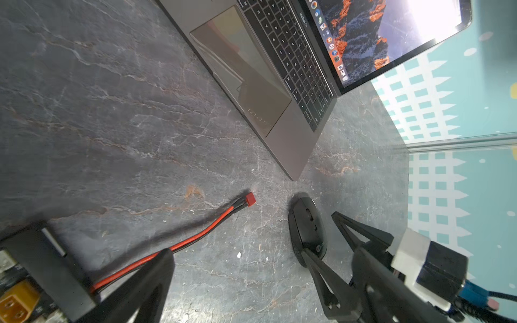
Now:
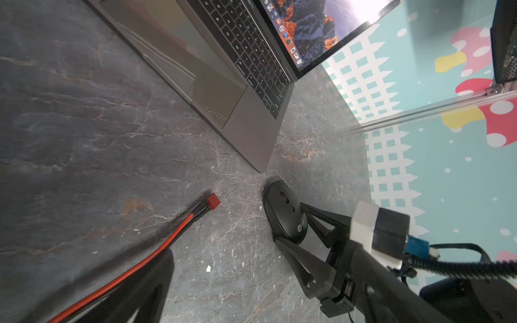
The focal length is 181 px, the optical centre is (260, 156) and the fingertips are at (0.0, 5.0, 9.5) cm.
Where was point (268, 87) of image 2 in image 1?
[310, 102]
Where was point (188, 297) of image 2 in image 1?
[221, 274]
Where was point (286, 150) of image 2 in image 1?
[320, 163]
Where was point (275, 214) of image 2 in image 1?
[298, 228]
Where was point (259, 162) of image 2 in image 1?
[293, 170]
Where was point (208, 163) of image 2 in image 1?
[249, 166]
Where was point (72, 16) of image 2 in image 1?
[170, 43]
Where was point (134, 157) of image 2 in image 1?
[197, 153]
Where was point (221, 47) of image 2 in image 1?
[273, 64]
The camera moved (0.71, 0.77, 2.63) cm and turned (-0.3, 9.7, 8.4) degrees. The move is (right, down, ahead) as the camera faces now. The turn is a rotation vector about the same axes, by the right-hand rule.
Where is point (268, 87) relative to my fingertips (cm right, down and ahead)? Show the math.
In image 1: (310, 102)
Lens distortion: small, but non-square pixels can throw off triangulation
Estimated depth ≈ 30.1 cm
Right of the camera ≈ 1.2 cm
Down from the camera ≈ -10.8 cm
From the fingertips = (right, down, depth) − fingertips = (1.2, -10.8, 30.1) − (0.0, 5.0, 9.5) = (1.2, -15.8, 20.6) cm
Between the fingers? no
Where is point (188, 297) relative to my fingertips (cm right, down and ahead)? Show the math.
In image 1: (221, 274)
Lens distortion: small, but non-square pixels can throw off triangulation
Estimated depth ≈ 16.0 cm
Right of the camera ≈ -6.4 cm
Down from the camera ≈ 11.7 cm
From the fingertips = (right, down, depth) − fingertips = (-6.4, 11.7, 16.0) − (0.0, 5.0, 9.5) = (-6.4, 6.7, 6.5) cm
Between the fingers? no
